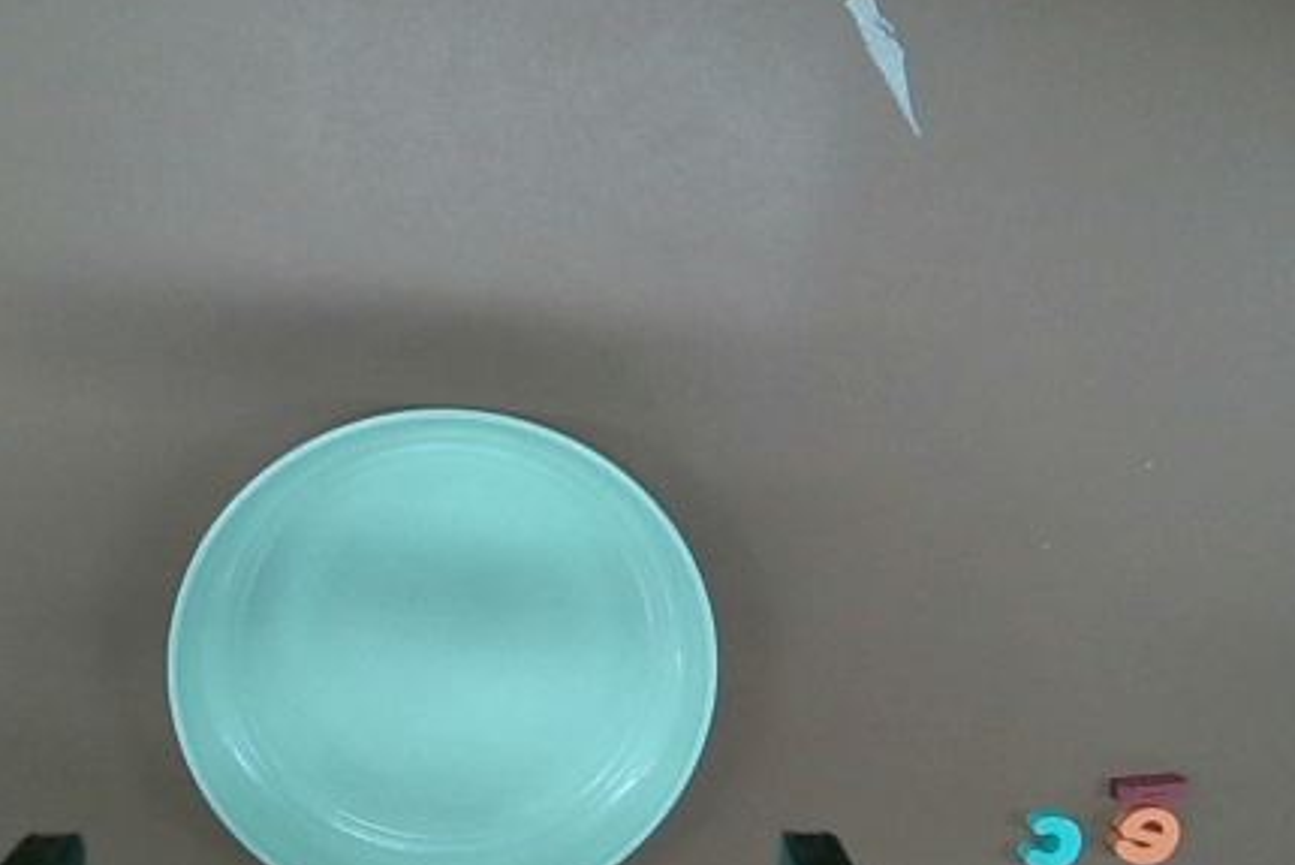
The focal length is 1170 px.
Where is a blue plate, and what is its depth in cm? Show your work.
Pixel: (444, 622)
Edges: (170, 666), (715, 666)
Size in pixels = 715 - 170 = 545 px
Real size ≈ 19.7 cm
Distance = focal length × real size / size in pixels = 1170 × 19.7 / 545 = 42.3 cm
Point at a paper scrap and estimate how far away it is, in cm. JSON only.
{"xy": [877, 34], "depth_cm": 41.1}
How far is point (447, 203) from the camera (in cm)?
41.6
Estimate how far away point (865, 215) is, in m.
0.423
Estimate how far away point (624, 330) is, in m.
0.427
